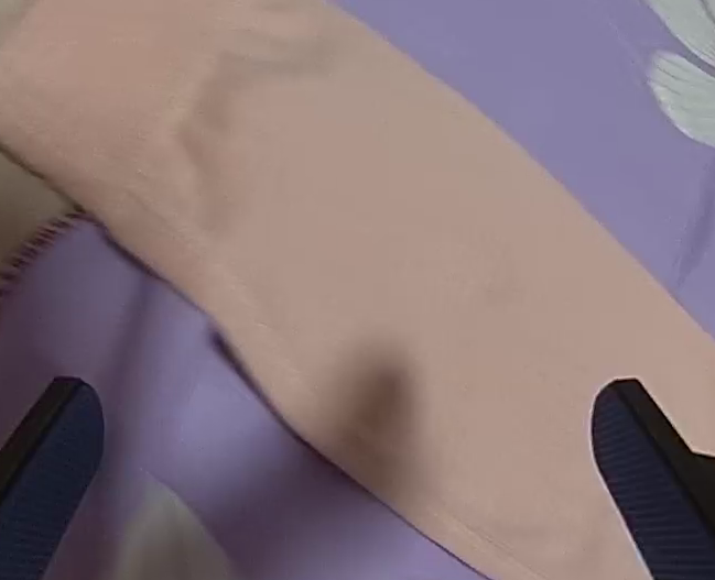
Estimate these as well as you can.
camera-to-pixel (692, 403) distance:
251 mm
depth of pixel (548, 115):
253 mm
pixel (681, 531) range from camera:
79 mm
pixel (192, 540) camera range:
144 mm
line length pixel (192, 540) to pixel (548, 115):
201 mm
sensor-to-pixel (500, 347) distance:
206 mm
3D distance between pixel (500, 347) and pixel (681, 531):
128 mm
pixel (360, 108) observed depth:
198 mm
